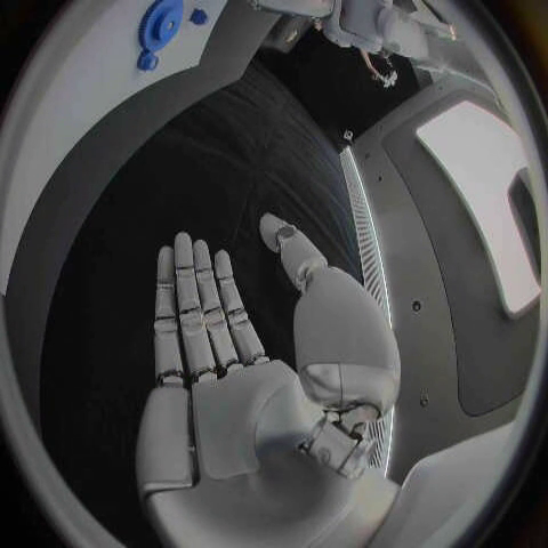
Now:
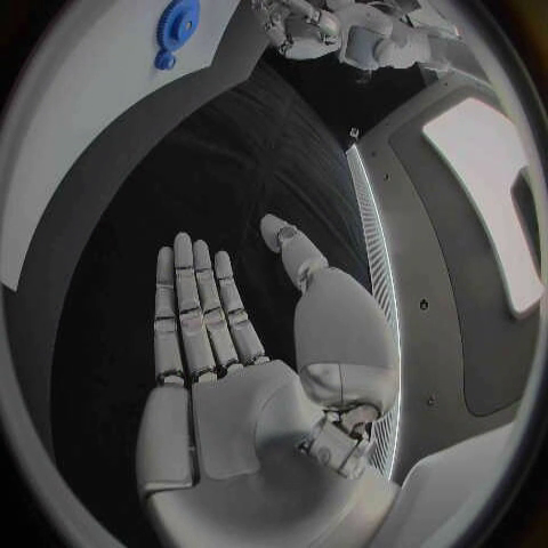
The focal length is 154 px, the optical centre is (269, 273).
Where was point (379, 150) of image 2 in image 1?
[373, 152]
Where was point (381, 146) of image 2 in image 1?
[375, 148]
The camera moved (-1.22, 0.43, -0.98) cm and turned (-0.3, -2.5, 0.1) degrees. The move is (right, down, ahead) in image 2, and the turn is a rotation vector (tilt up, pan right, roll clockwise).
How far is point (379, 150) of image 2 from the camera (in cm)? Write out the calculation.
Match in image 1: (373, 152)
Lens distortion: too large to triangulate
Depth ~ 178.4 cm
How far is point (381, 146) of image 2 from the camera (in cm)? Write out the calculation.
Match in image 1: (375, 148)
Lens distortion: too large to triangulate
Depth ~ 174.5 cm
